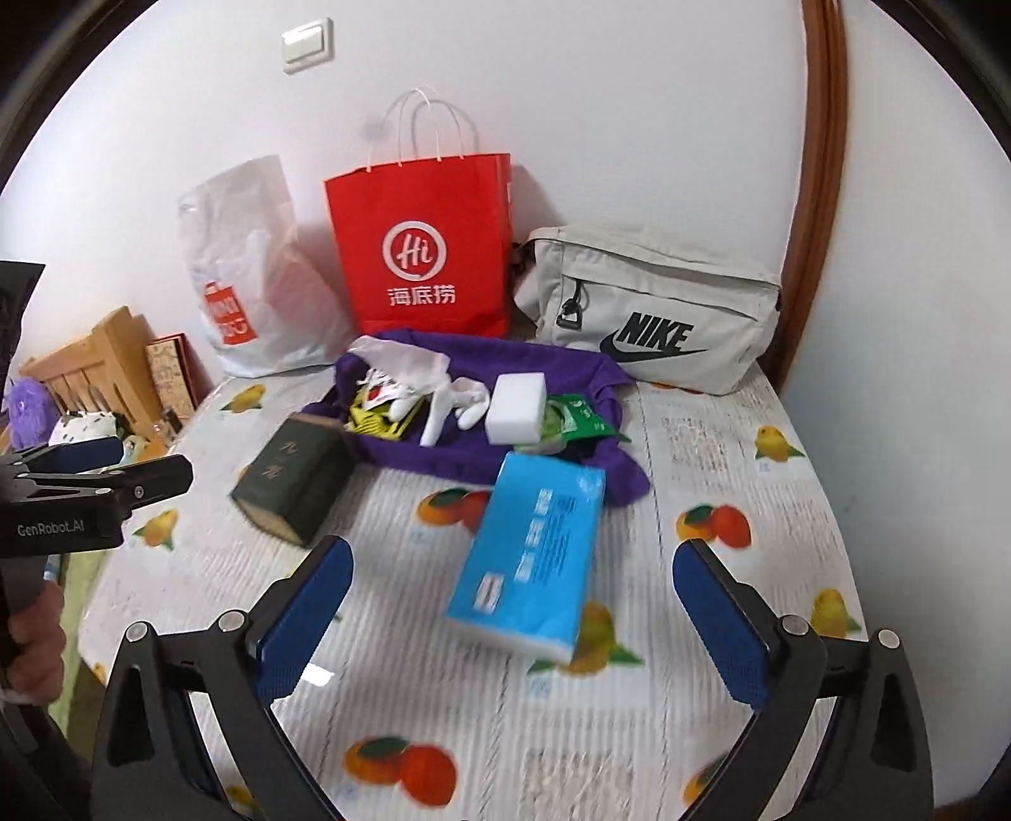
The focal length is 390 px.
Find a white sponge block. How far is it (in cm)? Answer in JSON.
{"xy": [515, 403], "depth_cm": 38.1}
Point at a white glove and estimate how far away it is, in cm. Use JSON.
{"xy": [436, 413], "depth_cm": 40.3}
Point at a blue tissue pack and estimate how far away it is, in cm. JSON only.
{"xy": [531, 556], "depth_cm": 26.3}
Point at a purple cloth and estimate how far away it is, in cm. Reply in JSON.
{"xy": [555, 365], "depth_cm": 50.1}
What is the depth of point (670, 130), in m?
0.41
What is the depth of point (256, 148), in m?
0.42
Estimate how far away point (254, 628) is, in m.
0.06
